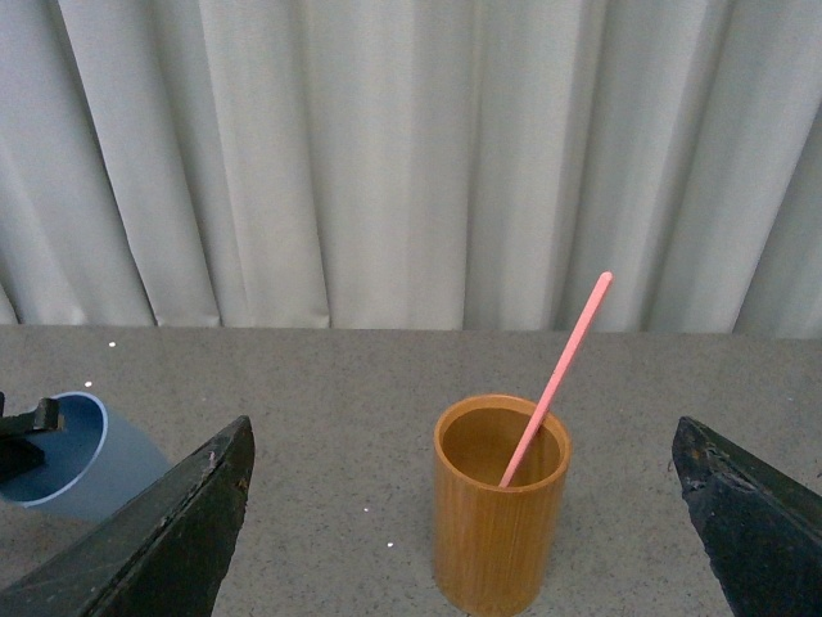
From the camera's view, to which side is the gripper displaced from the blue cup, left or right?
right
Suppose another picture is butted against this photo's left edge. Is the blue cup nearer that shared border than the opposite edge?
yes
